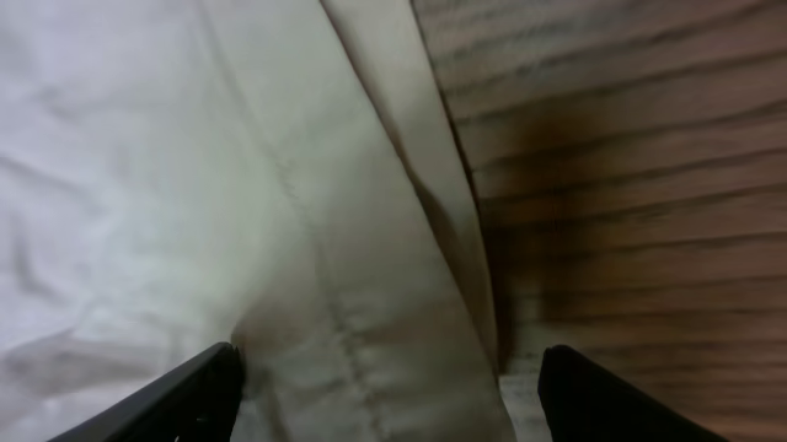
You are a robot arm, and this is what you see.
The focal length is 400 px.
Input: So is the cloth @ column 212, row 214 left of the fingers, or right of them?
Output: left
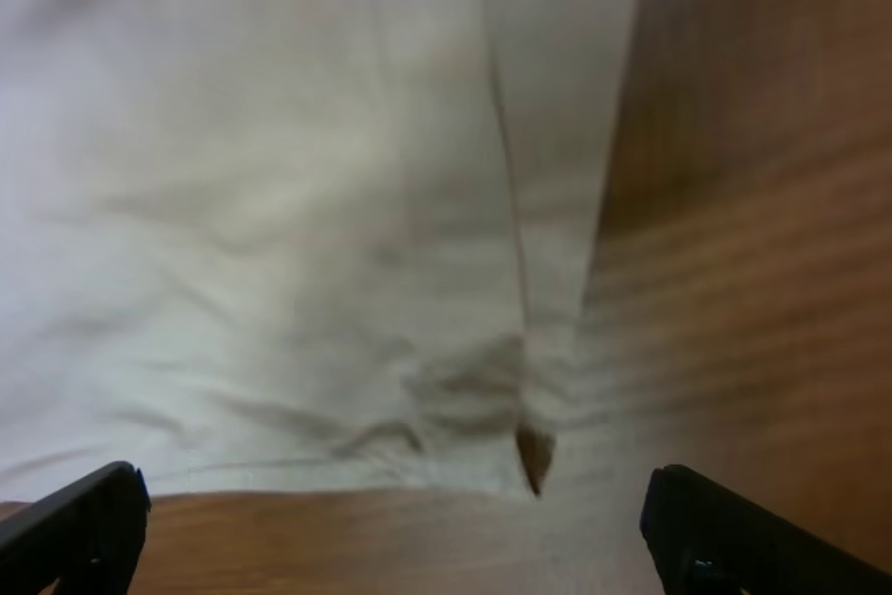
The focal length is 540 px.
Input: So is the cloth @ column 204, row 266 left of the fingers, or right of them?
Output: left
